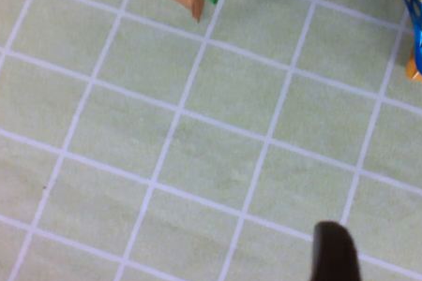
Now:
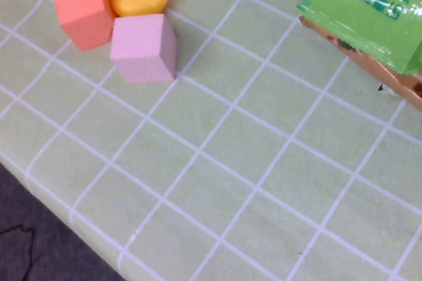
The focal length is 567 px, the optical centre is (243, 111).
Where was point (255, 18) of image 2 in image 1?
out of view
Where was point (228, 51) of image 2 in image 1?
out of view
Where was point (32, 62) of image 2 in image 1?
out of view
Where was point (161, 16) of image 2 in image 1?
out of view
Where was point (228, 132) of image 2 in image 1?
out of view
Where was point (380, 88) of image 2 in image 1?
out of view
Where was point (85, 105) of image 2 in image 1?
out of view
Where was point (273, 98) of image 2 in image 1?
out of view
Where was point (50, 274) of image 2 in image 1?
out of view
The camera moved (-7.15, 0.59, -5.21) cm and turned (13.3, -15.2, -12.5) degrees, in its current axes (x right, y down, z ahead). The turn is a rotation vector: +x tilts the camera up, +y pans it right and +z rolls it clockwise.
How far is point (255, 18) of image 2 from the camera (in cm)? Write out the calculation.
Same point in image 1: out of view, so can't triangulate
Depth by eye ~ 42.3 cm
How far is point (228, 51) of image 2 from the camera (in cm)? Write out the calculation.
Same point in image 1: out of view, so can't triangulate
Depth by eye ~ 41.5 cm
